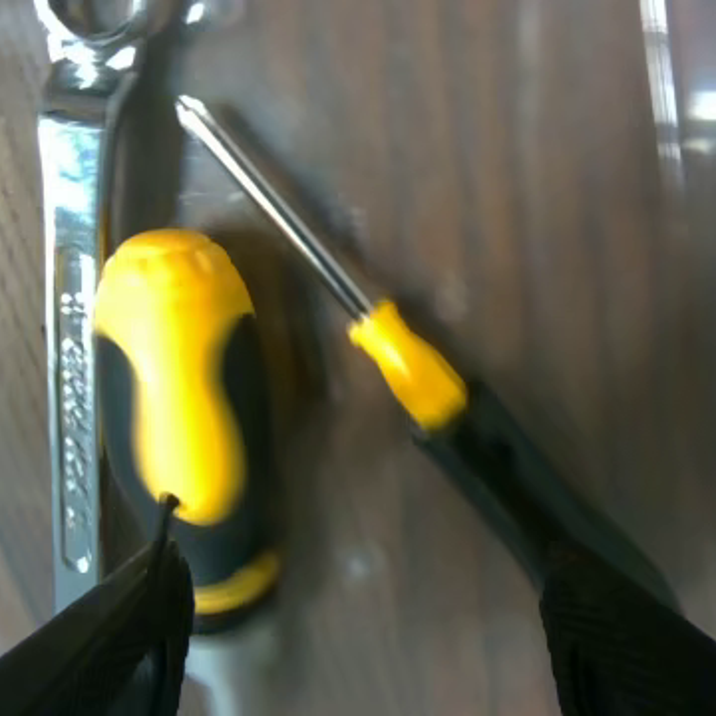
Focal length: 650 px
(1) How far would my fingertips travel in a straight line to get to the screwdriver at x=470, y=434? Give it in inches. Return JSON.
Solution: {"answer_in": 2.0}
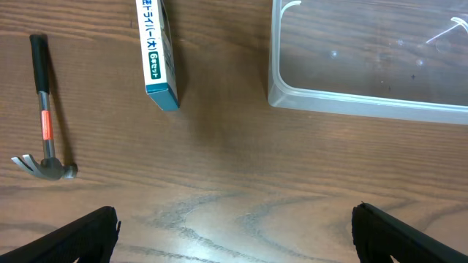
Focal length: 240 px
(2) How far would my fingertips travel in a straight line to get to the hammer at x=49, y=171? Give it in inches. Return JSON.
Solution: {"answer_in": 9.7}
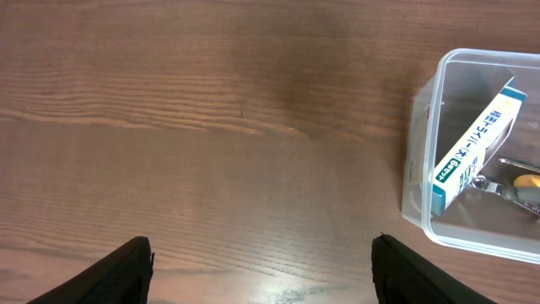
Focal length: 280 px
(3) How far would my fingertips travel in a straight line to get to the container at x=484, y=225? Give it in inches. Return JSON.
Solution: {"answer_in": 13.8}
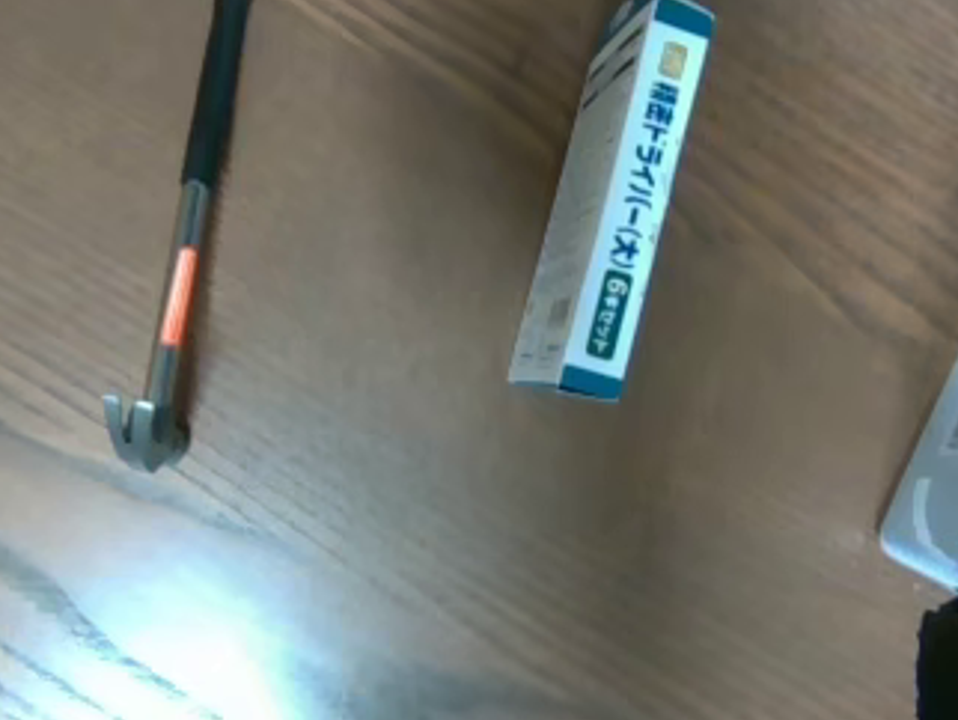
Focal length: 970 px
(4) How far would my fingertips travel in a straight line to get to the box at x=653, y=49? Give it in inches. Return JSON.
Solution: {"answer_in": 10.1}
